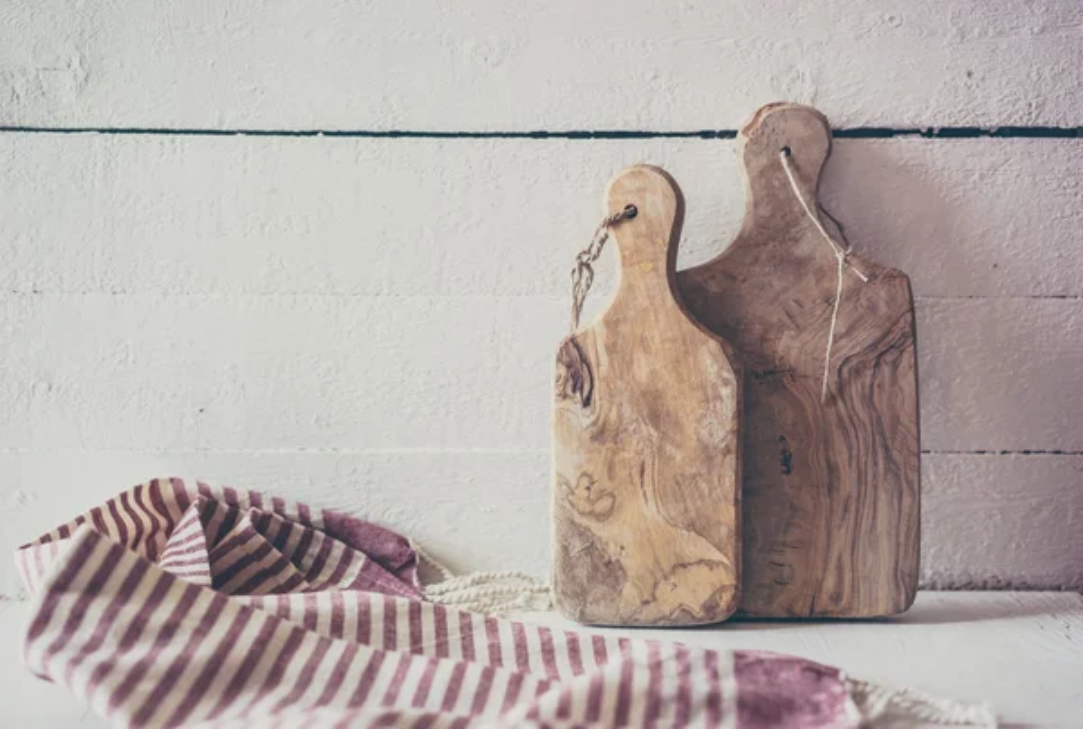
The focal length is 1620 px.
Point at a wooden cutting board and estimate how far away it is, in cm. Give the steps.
Pixel: (787, 423)
Endpoints: (773, 105), (849, 614)
Size in the image = sqrt((849 - 773)**2 + (614 - 105)**2) = 515 px
Actual size ~ 38.8 cm
Depth = focal length * actual size / size in the image = 1620 * 38.8 / 515 = 122.1 cm
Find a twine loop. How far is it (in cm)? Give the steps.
Pixel: (838, 255)
Endpoints: (787, 147), (825, 399)
Size in the image = sqrt((825 - 787)**2 + (399 - 147)**2) = 255 px
Actual size ~ 19.1 cm
Depth = focal length * actual size / size in the image = 1620 * 19.1 / 255 = 121.3 cm
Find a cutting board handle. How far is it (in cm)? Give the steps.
Pixel: (647, 235)
Endpoints: (645, 165), (648, 305)
Size in the image = sqrt((648 - 645)**2 + (305 - 165)**2) = 140 px
Actual size ~ 10.4 cm
Depth = focal length * actual size / size in the image = 1620 * 10.4 / 140 = 120.3 cm
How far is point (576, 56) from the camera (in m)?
1.273
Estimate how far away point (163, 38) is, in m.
1.277
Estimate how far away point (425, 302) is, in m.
1.288
